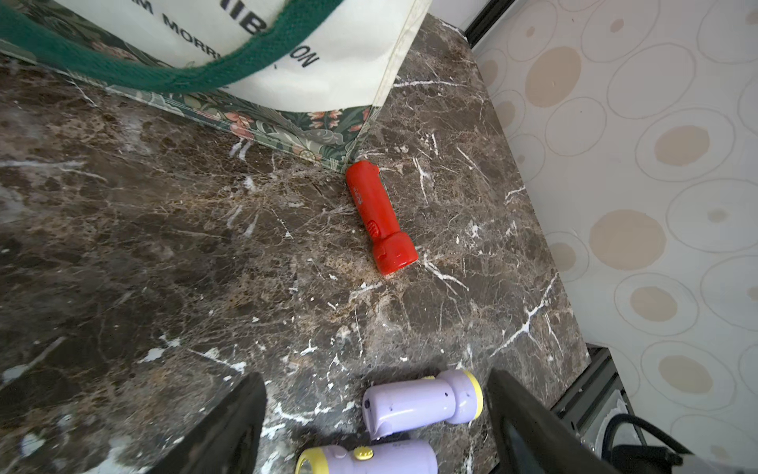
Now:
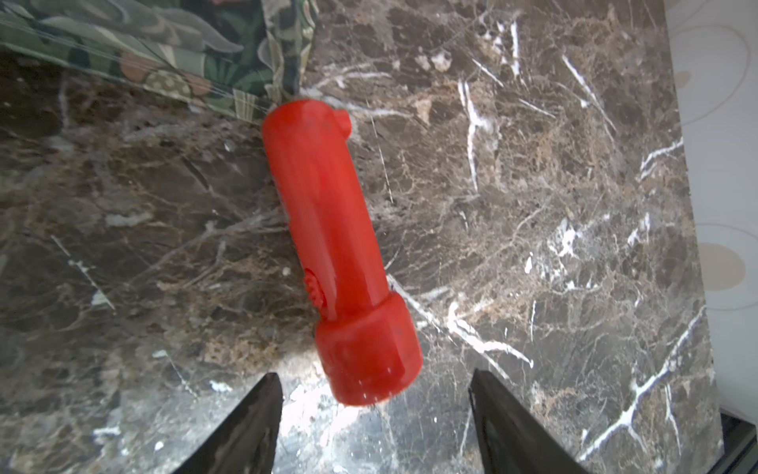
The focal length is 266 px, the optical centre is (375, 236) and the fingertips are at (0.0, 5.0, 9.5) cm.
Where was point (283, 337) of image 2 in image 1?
[355, 259]
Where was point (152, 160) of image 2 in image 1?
[302, 183]
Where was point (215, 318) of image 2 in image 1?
[329, 247]
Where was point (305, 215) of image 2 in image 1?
[366, 200]
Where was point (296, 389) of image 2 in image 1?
[362, 283]
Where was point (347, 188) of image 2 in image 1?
[381, 191]
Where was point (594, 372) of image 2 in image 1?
[502, 299]
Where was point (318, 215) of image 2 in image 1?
[371, 200]
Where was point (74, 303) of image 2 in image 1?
[279, 235]
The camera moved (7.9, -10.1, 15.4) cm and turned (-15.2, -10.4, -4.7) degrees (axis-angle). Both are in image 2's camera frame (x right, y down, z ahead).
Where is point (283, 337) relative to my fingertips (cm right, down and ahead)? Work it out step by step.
Match in image 1: (355, 259)
Lens distortion: small
Corrected for the turn = (355, 259) rotated by (15.2, 10.4, 4.7) degrees = (405, 188)
Shift in y = 188 - 337 = -149 px
Pixels from centre = 188 - 236 = -48 px
Depth = (focal length * move down - pixels from centre * move ahead) / shift = (266 * (-10.1) - (-48) * 15.4) / (-149) = (-2686.6 - (-739.2)) / (-149) = -1947.4 / (-149) = 13.1 cm
Right of the camera: about -4.5 cm
Down from the camera: about 4.7 cm
From the fingertips = (right, down, depth) - fingertips = (-4.5, 4.7, 13.1) - (0.0, 5.0, 9.5) = (-4.5, -0.3, 3.6) cm
Between the fingers? no
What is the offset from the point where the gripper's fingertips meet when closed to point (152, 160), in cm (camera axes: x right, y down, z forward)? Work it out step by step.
Match in image 1: (302, 183)
Lens distortion: small
Corrected for the turn = (302, 183) rotated by (15.2, 10.4, 4.7) degrees = (356, 102)
Shift in x = 356 - 152 = 204 px
Pixels from centre = 356 - 375 = -19 px
Depth = (focal length * move right - pixels from centre * move ahead) / shift = (266 * 7.9 - (-19) * 15.4) / 204 = (2101.4 - (-292.6)) / 204 = 2394 / 204 = 11.7 cm
Right of the camera = (x - centre x) * depth / focal length = (152 - 375) * 11.7 / 266 = -9.8 cm
Down from the camera = (y - centre y) * depth / focal length = (160 - 236) * 11.7 / 266 = -3.3 cm
From the fingertips = (right, down, depth) - fingertips = (-9.8, -3.3, 11.7) - (0.0, 5.0, 9.5) = (-9.8, -8.3, 2.2) cm
Between the fingers? no
